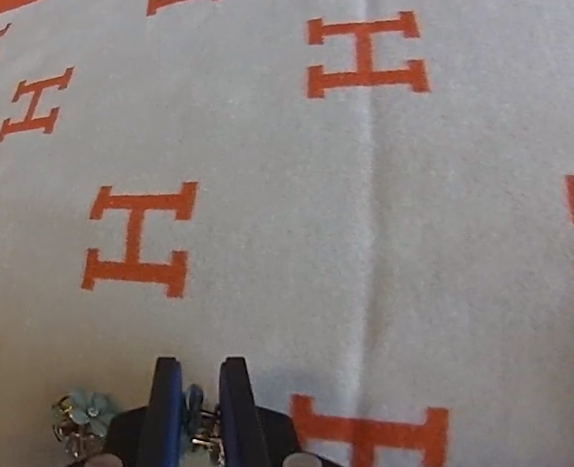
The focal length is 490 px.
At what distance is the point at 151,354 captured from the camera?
0.151m

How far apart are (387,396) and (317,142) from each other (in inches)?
3.44

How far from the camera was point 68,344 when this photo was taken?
161 mm

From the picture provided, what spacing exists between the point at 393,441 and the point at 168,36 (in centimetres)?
19.6

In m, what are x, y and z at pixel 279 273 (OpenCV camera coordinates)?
(-0.002, 0.012, 0.151)

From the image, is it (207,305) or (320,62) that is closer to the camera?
(207,305)

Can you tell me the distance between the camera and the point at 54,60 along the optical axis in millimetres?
238

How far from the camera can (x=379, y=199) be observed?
0.496 feet

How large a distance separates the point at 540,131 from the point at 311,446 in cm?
12.2

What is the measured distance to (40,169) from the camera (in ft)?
0.668

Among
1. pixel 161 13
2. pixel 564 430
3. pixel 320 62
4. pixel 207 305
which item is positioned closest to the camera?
pixel 564 430

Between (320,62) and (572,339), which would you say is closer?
(572,339)

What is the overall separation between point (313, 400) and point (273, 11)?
0.160 m

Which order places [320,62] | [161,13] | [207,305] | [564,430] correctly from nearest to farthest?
[564,430]
[207,305]
[320,62]
[161,13]

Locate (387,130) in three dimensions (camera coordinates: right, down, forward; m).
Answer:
(0.035, -0.034, 0.160)

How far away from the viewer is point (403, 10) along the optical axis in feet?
0.590

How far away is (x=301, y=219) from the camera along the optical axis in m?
0.156

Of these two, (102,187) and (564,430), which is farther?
(102,187)

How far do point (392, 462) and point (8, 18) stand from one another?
0.360 metres

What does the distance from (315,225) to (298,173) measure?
0.068 ft

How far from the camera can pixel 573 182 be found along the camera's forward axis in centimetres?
13.4

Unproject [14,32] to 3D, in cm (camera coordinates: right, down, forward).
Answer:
(-18.0, -14.2, 27.2)

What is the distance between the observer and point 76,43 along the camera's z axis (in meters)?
0.238
